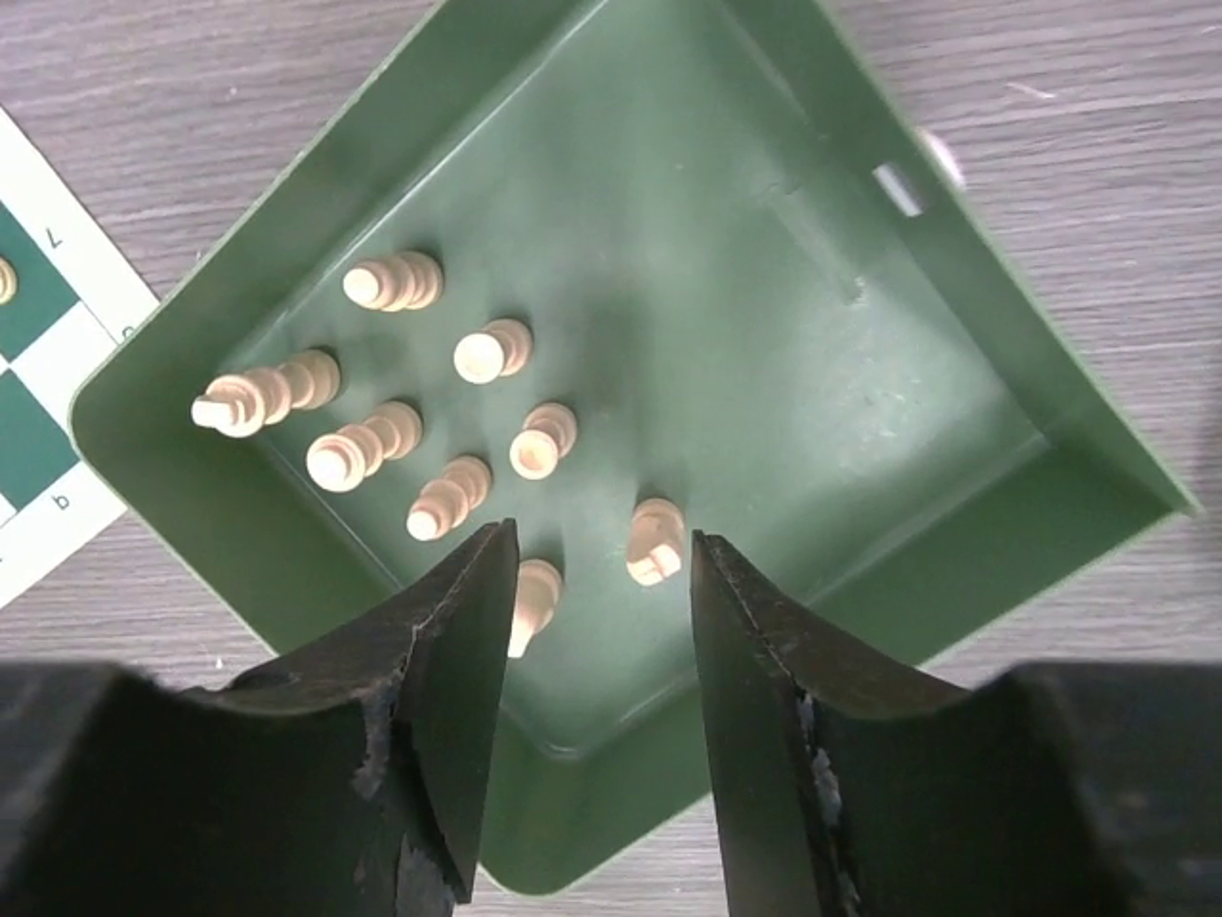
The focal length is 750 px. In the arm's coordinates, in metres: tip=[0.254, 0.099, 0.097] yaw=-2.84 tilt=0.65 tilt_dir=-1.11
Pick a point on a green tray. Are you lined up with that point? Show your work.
Green tray: at (791, 348)
Spot straight below the gripper: (638, 454)
Gap right in the picture ≈ 0.044 m
Gap up in the picture ≈ 0.033 m
Picture right, in the arm's axes = (cos(yaw), sin(yaw)) = (cos(-2.84), sin(-2.84)) = (-0.955, -0.297)
Picture up, in the arm's axes = (-sin(yaw), cos(yaw)) = (0.297, -0.955)
Move = gap right × picture right + gap up × picture up = 0.044 × (-0.955, -0.297) + 0.033 × (0.297, -0.955) = (-0.032, -0.045) m
Target = tip + move = (0.254, 0.099) + (-0.032, -0.045) = (0.222, 0.054) m
Distance to move = √((-0.032)² + (-0.045)²) = 0.055 m
Lined up (within 0.02 m)? 0.055 ≥ 0.02, so no
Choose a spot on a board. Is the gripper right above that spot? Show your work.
Board: at (79, 300)
Spot straight below the gripper: (638, 454)
Gap right in the picture ≈ -0.176 m
Gap up in the picture ≈ 0.045 m
Picture right, in the arm's axes = (cos(yaw), sin(yaw)) = (cos(-2.84), sin(-2.84)) = (-0.955, -0.297)
Picture up, in the arm's axes = (-sin(yaw), cos(yaw)) = (0.297, -0.955)
Move = gap right × picture right + gap up × picture up = -0.176 × (-0.955, -0.297) + 0.045 × (0.297, -0.955) = (0.181, 0.009) m
Target = tip + move = (0.254, 0.099) + (0.181, 0.009) = (0.435, 0.108) m
Distance to move = √(0.181² + 0.009²) = 0.181 m
Lined up (within 0.02 m)? 0.181 ≥ 0.02, so no
